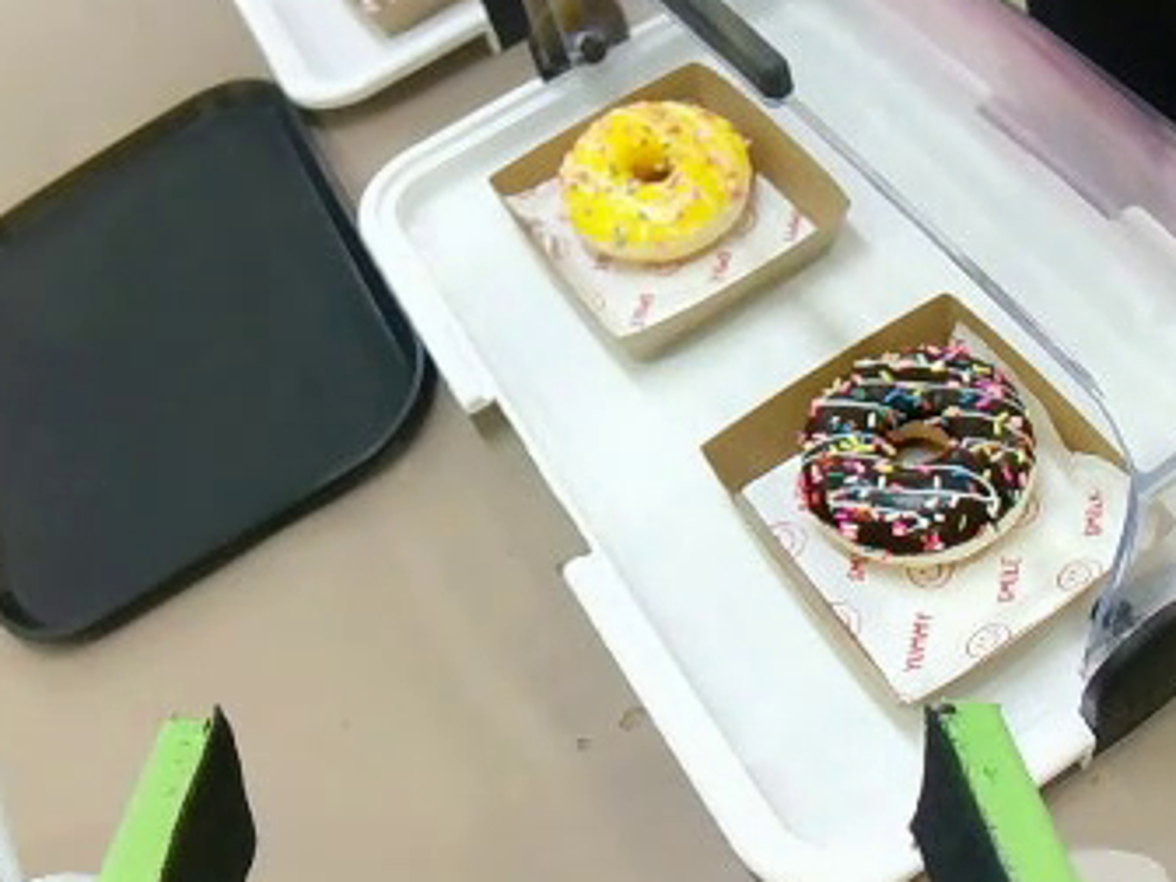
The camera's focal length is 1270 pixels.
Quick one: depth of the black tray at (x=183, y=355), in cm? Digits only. 66.3
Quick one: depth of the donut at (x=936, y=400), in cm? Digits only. 49.1
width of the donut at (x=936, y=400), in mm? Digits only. 90
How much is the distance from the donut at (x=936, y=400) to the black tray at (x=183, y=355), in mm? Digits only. 409
